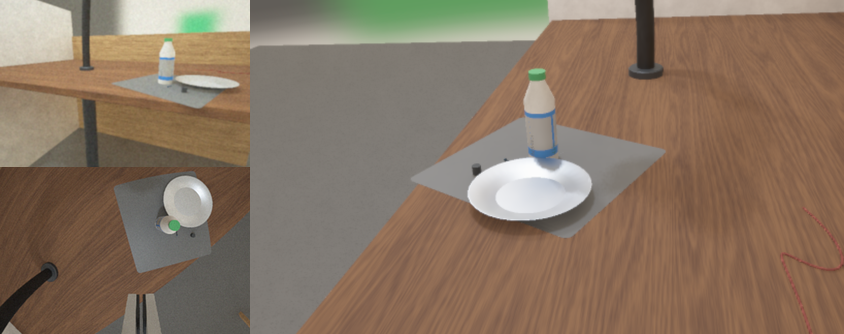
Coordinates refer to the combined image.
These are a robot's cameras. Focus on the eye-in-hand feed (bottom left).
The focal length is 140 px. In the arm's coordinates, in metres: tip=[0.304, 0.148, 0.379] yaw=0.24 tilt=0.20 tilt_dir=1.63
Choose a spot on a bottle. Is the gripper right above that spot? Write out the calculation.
Bottle: pixel (166, 224)
Where the gripper would land: (135, 237)
Offset right in the picture ≈ 0.085 m
Offset up in the picture ≈ 0.051 m
Picture right, in the arm's axes = (cos(yaw), sin(yaw)) = (cos(0.24), sin(0.24)) = (0.971, 0.238)
Picture up, in the arm's axes = (-sin(yaw), cos(yaw)) = (-0.238, 0.971)
Move = offset right × picture right + offset up × picture up = 0.085 × (0.971, 0.238) + 0.051 × (-0.238, 0.971) = (0.070, 0.070) m
Target = tip + move = (0.304, 0.148) + (0.070, 0.070) = (0.374, 0.218) m
Length of the move = √(0.070² + 0.070²) = 0.099 m
Lined up (within 0.02 m)? 0.099 ≥ 0.02, so no
